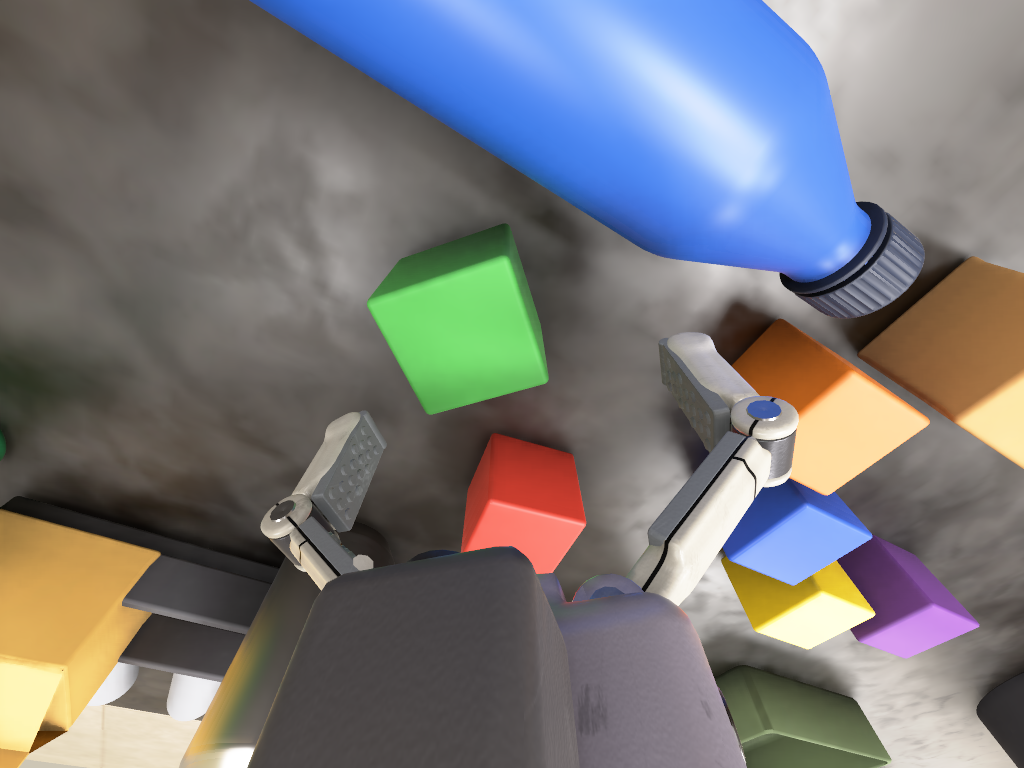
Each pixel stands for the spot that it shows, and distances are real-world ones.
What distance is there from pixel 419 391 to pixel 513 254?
53 mm

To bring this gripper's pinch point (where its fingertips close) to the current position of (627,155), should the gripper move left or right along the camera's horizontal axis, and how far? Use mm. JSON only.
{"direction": "right", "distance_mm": 25}

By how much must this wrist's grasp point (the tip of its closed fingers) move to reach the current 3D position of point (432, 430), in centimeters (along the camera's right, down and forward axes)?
(-3.9, 2.0, 6.9)

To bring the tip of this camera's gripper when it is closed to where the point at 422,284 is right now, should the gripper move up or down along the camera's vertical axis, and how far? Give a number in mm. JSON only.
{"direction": "up", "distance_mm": 31}

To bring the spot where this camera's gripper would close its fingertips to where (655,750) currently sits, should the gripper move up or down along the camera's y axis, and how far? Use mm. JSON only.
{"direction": "down", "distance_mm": 33}

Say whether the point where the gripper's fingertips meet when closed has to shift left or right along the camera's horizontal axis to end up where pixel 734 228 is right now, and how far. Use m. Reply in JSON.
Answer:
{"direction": "right", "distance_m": 0.054}

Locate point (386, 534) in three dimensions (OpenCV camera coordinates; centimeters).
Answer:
(-7.5, 9.0, 24.2)

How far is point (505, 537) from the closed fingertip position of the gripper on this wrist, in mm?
77

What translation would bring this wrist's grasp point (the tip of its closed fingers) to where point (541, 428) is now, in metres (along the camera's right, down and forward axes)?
(0.014, 0.019, 0.069)

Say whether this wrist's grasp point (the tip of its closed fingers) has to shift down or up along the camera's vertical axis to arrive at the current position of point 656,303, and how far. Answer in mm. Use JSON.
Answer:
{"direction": "up", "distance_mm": 35}

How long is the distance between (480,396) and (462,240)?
0.06 m

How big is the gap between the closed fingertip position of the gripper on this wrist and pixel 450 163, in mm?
80

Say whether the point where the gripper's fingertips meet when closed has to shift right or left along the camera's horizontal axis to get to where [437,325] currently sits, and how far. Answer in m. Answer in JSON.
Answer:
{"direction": "left", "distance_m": 0.022}

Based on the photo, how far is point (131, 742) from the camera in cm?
290.2

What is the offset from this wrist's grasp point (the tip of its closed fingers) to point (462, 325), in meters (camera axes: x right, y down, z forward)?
(-0.015, -0.020, -0.009)

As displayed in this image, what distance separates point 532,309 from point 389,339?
50mm

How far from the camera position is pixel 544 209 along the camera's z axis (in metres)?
0.14

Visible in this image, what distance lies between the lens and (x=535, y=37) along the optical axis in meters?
0.08

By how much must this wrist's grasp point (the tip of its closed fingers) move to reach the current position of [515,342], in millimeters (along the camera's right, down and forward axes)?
(1, -16, -6)

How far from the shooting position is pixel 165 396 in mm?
187
